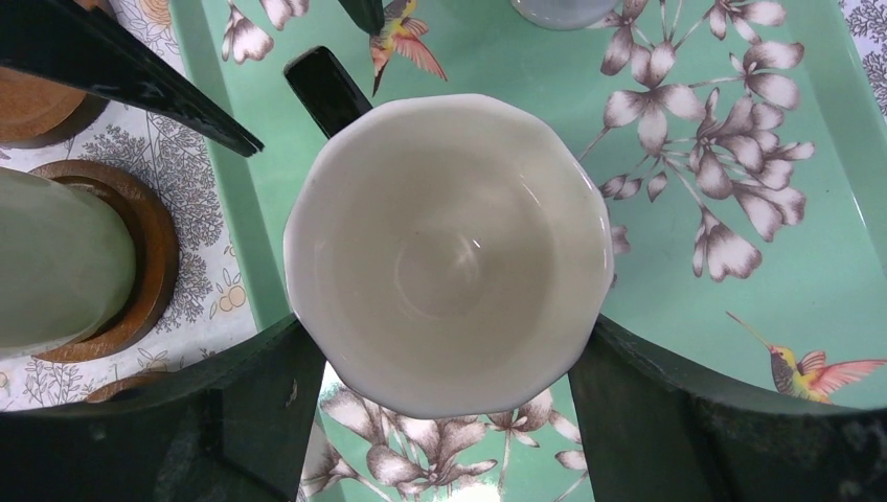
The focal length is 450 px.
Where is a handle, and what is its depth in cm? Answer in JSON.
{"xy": [334, 99], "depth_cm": 13.2}
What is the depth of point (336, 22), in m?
0.242
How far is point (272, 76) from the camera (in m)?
0.246
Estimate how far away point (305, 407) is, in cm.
12.2
